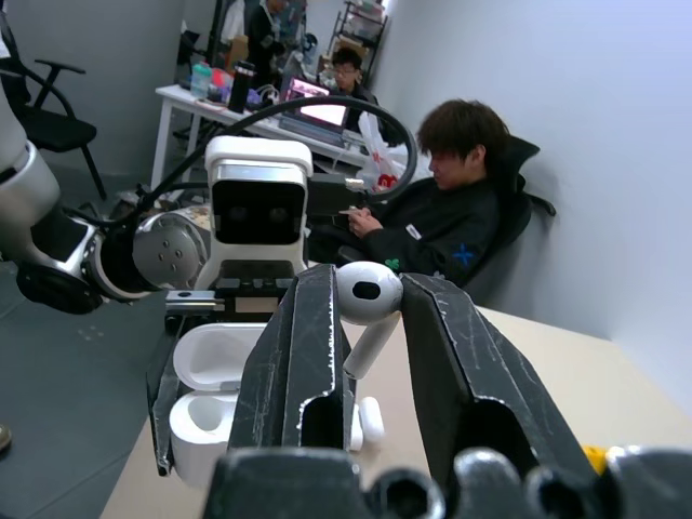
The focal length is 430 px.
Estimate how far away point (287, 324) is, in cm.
7.2
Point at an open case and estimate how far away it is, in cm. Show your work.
Location: (216, 396)
Endpoints: (177, 472), (224, 322)
Size in pixels = √((224 - 177)² + (472 - 322)²) = 157 px
True size ≈ 4.7 cm
Distance from the camera = focal length · true size / size in pixels = 430 · 4.7 / 157 = 12.9 cm
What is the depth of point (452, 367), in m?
0.065
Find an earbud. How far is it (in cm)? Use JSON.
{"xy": [367, 297], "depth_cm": 10.0}
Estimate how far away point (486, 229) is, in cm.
106.9
